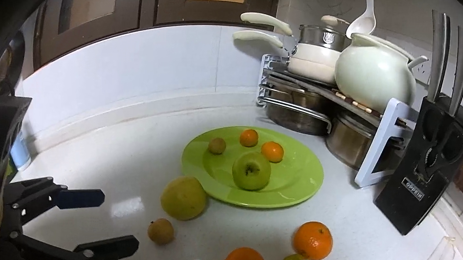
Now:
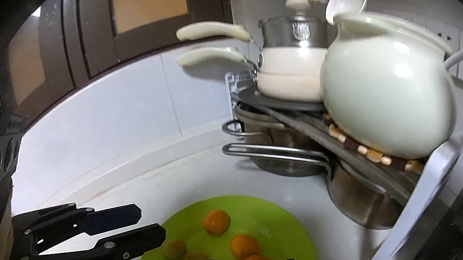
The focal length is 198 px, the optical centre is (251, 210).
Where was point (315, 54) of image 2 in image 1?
[334, 53]
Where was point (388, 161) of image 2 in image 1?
[369, 110]
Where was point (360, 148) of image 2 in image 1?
[354, 102]
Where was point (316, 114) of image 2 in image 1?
[327, 87]
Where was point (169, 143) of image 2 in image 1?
[205, 93]
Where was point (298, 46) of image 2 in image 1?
[323, 46]
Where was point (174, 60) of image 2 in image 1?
[230, 33]
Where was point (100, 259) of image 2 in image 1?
on the gripper
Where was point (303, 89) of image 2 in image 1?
[321, 72]
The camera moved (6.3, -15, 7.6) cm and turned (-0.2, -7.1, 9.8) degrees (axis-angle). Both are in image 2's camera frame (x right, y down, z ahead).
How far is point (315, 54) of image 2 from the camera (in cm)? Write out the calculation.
Same point in image 1: (334, 53)
Lens distortion: too large to triangulate
Depth ≈ 19.8 cm
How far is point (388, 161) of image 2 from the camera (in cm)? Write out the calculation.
Same point in image 1: (369, 110)
Lens distortion: too large to triangulate
Depth ≈ 14.7 cm
